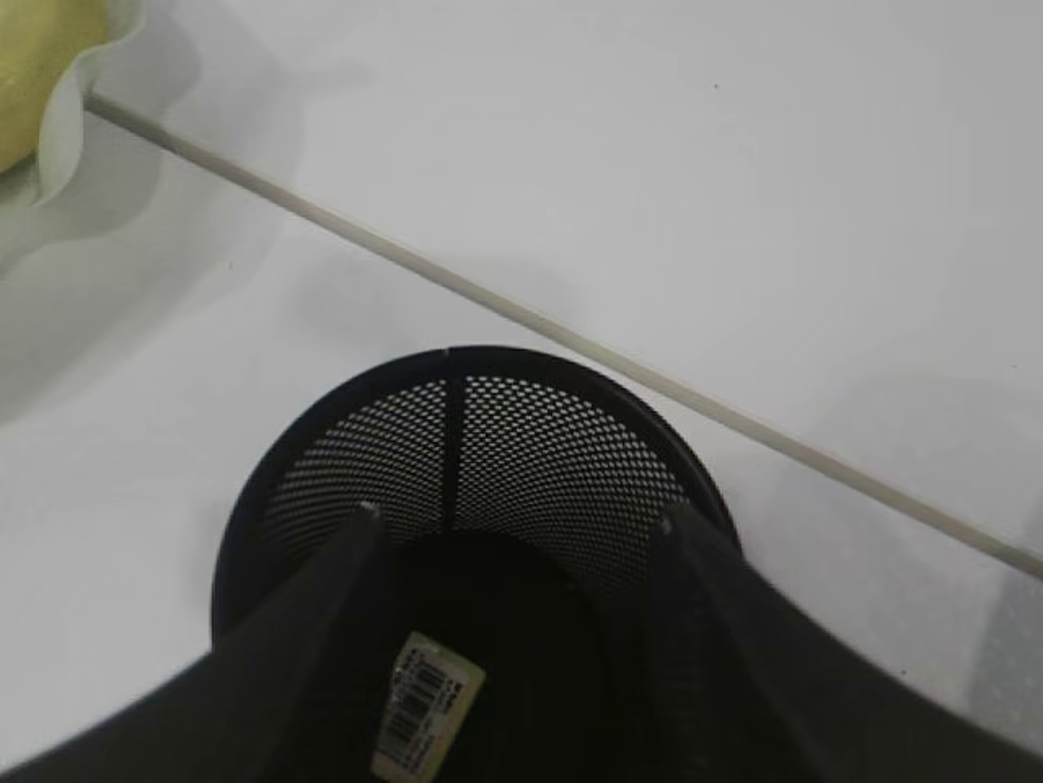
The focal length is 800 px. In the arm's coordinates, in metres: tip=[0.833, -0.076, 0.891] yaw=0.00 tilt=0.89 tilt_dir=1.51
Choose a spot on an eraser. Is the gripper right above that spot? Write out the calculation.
Eraser: pixel (421, 725)
Where the gripper would land: (480, 630)
Offset right in the image ≈ -0.014 m
Offset up in the image ≈ -0.022 m
Image right, in the arm's axes = (cos(yaw), sin(yaw)) = (cos(0.00), sin(0.00)) = (1.000, 0.000)
Image up, in the arm's axes = (-sin(yaw), cos(yaw)) = (0.000, 1.000)
Move = offset right * image right + offset up * image up = -0.014 * (1.000, 0.000) + (-0.022) * (0.000, 1.000) = (-0.014, -0.022) m
New position = tip + move = (0.833, -0.076) + (-0.014, -0.022) = (0.819, -0.098) m
Length of the move = sqrt((-0.014)^2 + (-0.022)^2) = 0.026 m
Lined up (within 0.02 m)? 0.026 >= 0.02, so no
